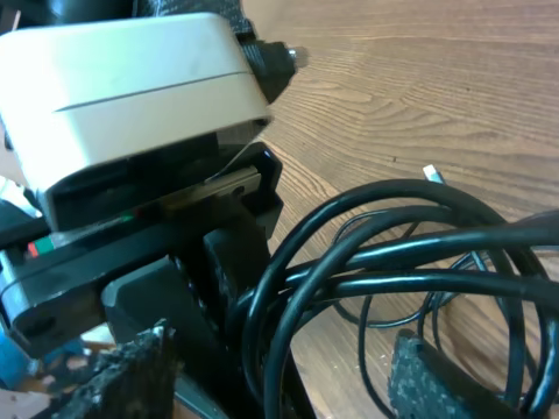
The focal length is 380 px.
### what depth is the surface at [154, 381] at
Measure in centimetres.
~7.6 cm

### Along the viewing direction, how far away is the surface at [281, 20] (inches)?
~32.9 in

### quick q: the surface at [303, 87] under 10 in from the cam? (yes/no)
no

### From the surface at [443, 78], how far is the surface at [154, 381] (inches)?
~16.6 in

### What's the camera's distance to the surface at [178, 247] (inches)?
~4.5 in

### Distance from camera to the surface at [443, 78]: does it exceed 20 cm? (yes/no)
yes

